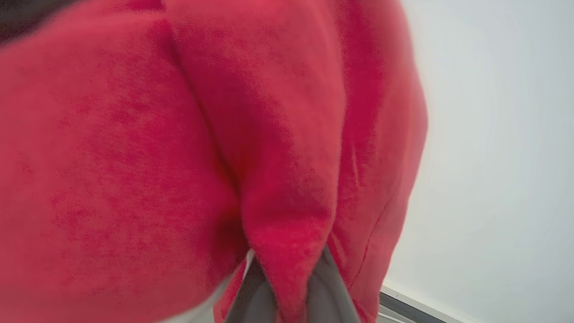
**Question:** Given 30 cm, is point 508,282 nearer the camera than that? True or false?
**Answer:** False.

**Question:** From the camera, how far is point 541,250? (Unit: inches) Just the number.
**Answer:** 17.0

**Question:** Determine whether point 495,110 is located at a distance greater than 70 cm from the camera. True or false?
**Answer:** False.

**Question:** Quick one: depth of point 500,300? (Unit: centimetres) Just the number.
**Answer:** 49.5

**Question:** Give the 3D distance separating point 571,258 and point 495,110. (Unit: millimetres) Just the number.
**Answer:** 264

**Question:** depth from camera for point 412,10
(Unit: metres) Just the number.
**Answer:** 0.451

